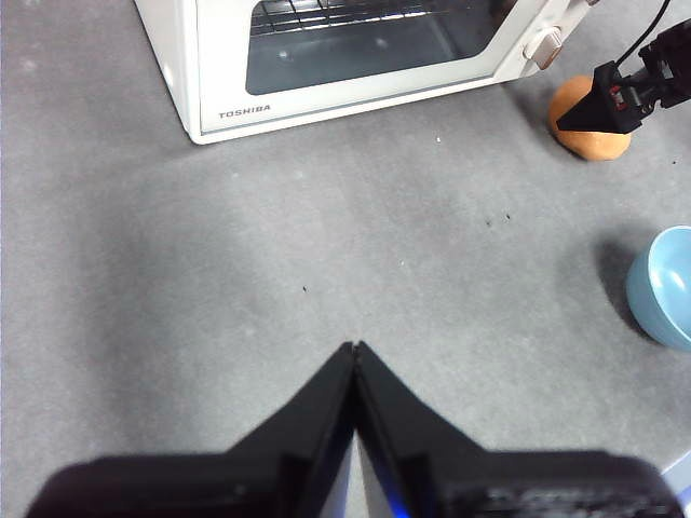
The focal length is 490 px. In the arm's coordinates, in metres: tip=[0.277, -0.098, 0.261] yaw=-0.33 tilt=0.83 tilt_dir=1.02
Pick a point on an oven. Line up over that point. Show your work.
Oven: pixel (356, 55)
Where the gripper would land: (272, 455)
Error right in the image ~ 0.051 m
Error up in the image ~ 0.350 m
Image right, in the arm's axes = (cos(yaw), sin(yaw)) = (cos(-0.33), sin(-0.33)) = (0.946, -0.324)
Image up, in the arm's axes = (-sin(yaw), cos(yaw)) = (0.324, 0.946)
Move = error right * image right + error up * image up = 0.051 * (0.946, -0.324) + 0.350 * (0.324, 0.946) = (0.162, 0.315) m
Target = tip + move = (0.277, -0.098) + (0.162, 0.315) = (0.439, 0.217) m
Distance to move = sqrt(0.162**2 + 0.315**2) = 0.354 m
Lined up before moving (within 0.02 m)? 0.354 >= 0.02, so no
